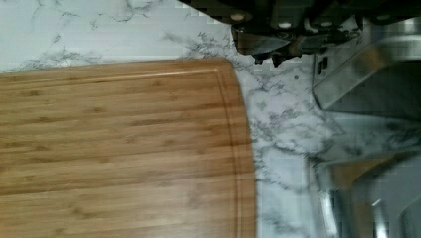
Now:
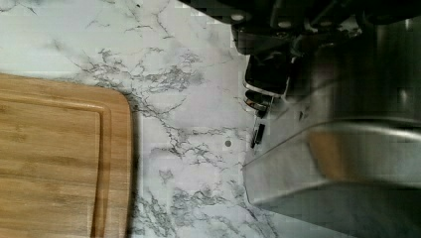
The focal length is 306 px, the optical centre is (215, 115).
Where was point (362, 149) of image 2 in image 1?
[392, 51]
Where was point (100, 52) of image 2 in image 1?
[198, 34]
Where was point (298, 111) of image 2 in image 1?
[354, 42]
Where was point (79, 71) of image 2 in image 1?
[190, 51]
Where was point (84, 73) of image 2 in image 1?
[193, 51]
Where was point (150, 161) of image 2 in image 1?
[250, 98]
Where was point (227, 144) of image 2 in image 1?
[296, 78]
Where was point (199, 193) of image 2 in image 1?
[285, 112]
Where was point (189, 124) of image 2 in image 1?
[268, 70]
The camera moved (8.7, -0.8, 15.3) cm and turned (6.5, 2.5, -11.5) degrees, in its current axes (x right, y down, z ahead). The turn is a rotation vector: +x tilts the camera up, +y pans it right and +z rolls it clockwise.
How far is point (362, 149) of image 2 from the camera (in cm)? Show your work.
In image 1: (392, 51)
Lens distortion: small
Without the rotation = (392, 51) rotated by (-6.5, -2.5, 11.5) degrees = (378, 121)
Disparity in y = 121 - 149 = -28 px
Pixels from centre = 121 - 115 = 6 px
Depth = (focal length * move down - pixels from centre * move ahead) / disparity = (306 * (-0.8) - 6 * 15.3) / (-28) = (-244.8 - 91.8) / (-28) = -336.6 / (-28) = 12.0 cm
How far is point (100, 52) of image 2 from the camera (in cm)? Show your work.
In image 1: (198, 34)
Lens distortion: small
Without the rotation = (198, 34) rotated by (-6.5, -2.5, 11.5) degrees = (198, 67)
Disparity in x = 198 - 100 = 98 px
Pixels from centre = 198 - 215 = -17 px
Depth = (focal length * move right - pixels from centre * move ahead) / disparity = (306 * 8.7 - (-17) * 15.3) / 98 = (2662.2 - (-260.1)) / 98 = 2922.3 / 98 = 29.8 cm
